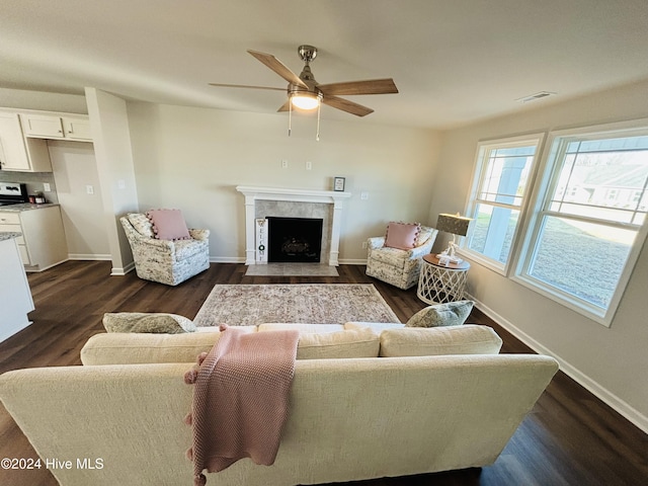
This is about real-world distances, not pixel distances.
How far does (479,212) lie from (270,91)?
10.3 feet

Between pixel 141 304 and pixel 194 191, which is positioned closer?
pixel 141 304

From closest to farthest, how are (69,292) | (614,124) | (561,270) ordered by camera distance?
(614,124)
(561,270)
(69,292)

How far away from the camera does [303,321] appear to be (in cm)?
268

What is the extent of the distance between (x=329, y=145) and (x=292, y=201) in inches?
43.7

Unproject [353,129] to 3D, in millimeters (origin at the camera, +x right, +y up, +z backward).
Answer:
(486, 1853, -3979)

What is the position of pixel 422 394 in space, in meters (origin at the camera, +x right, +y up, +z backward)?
(0.43, -0.65, -1.06)

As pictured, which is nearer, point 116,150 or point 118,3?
point 118,3

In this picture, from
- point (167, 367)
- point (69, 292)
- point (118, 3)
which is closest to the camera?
point (167, 367)

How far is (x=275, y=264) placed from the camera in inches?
167

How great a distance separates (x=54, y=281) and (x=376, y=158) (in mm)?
4897

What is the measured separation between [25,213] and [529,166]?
245 inches

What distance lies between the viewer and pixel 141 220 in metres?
3.39

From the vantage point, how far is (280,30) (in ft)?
4.71

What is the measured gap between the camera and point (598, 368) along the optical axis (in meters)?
1.98

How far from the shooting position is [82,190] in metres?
3.65

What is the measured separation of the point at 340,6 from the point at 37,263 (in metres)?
4.82

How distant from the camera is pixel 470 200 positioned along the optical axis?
11.6ft

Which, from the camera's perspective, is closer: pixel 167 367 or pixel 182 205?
pixel 167 367

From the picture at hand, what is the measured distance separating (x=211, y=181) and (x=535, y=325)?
4583 millimetres

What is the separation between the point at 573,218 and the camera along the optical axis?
227cm

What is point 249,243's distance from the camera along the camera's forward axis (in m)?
4.15

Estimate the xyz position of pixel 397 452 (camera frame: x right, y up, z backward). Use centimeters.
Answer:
(36, -102, -120)
